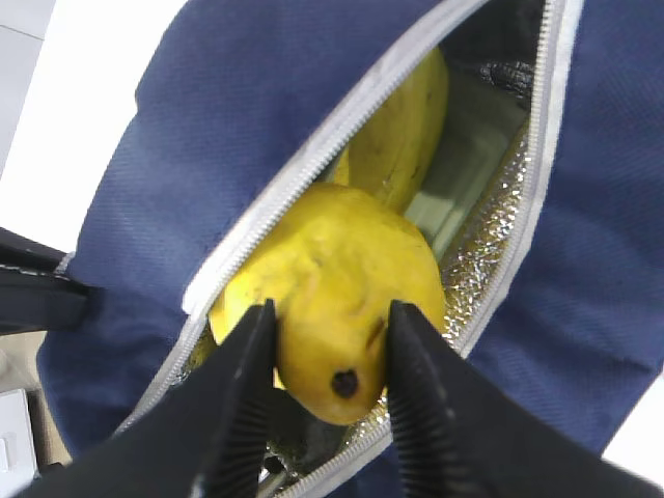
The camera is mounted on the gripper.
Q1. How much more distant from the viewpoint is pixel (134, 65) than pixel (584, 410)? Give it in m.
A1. 0.273

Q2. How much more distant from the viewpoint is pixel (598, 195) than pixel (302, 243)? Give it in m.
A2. 0.046

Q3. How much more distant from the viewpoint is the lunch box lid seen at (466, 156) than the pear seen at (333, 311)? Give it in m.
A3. 0.112

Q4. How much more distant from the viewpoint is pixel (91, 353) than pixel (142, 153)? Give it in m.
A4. 0.072

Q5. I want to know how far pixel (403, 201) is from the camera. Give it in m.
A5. 0.227

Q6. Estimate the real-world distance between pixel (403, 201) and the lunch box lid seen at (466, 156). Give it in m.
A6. 0.034

